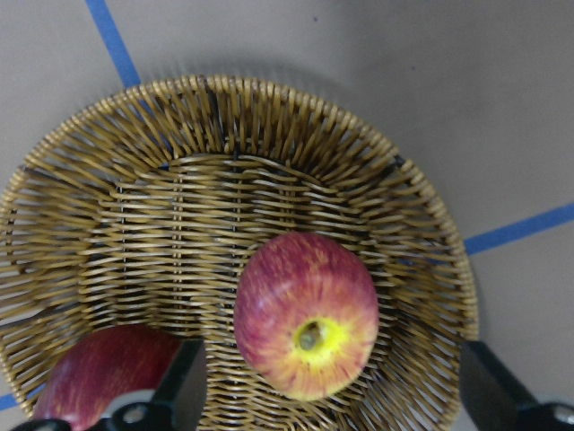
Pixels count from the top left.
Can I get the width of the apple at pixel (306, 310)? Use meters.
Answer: Around 0.072 m across.
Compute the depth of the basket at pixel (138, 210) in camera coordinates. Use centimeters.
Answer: Estimated at 23.9 cm.
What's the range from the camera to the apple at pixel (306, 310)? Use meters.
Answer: 0.186 m.
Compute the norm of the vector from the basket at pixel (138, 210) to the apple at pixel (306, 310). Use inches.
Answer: About 4.6 in, straight-line.
